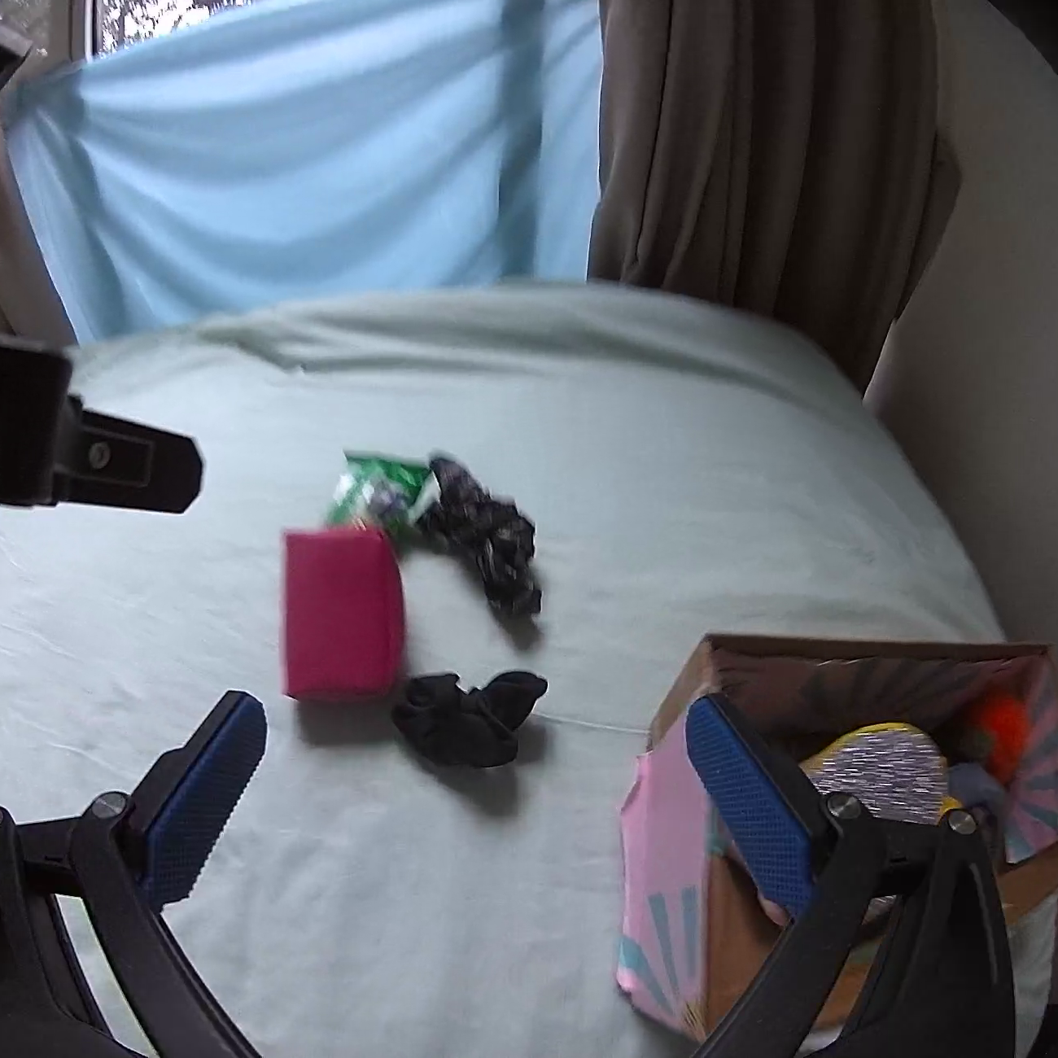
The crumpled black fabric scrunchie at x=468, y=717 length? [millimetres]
69
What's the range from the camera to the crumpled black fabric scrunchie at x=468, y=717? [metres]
0.233
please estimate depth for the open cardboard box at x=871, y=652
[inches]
6.9
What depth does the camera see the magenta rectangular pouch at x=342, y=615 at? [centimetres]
25.3
